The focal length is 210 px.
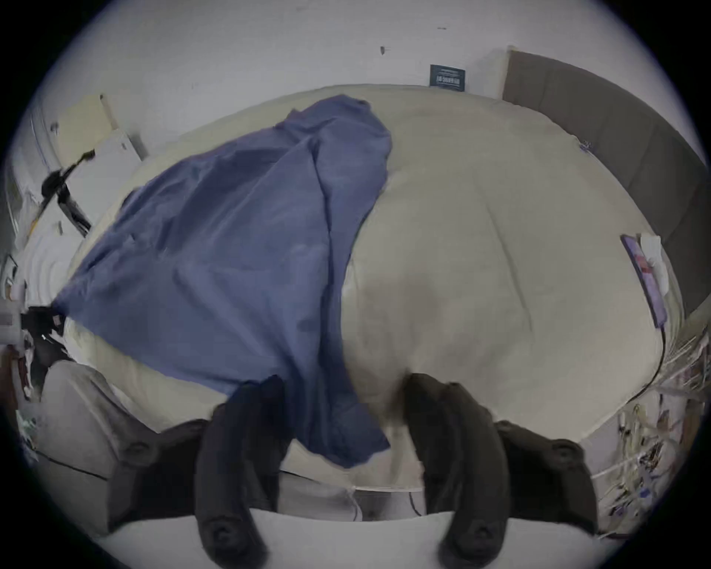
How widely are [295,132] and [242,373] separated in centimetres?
38.1

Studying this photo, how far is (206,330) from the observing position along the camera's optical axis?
18.9 cm

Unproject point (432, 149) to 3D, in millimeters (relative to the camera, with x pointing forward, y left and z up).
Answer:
(223, -98, 174)

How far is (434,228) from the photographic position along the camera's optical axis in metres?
0.160

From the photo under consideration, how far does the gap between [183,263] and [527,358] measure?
0.370m

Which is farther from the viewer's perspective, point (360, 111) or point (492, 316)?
point (360, 111)

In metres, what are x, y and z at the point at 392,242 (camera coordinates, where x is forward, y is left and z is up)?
(0.156, -0.028, 0.032)

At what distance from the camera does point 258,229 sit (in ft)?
0.740

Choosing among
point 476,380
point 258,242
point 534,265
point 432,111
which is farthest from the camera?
point 432,111

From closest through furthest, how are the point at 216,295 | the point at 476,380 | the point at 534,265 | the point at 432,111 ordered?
the point at 476,380, the point at 534,265, the point at 216,295, the point at 432,111

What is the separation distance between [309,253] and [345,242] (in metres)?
0.048

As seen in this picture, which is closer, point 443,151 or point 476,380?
point 476,380

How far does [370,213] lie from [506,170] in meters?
0.204

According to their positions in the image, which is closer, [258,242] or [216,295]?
[216,295]

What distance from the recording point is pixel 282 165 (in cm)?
25.6

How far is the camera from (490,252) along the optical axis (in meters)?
0.145

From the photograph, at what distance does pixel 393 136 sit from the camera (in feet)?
0.809

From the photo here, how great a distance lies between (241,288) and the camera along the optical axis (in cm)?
19.7

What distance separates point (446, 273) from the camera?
139 millimetres

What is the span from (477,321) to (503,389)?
0.164 feet

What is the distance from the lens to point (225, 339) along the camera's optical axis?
183mm

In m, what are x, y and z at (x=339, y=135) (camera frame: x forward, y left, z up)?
(0.223, 0.021, 0.189)

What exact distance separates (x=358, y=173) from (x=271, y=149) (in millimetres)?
221
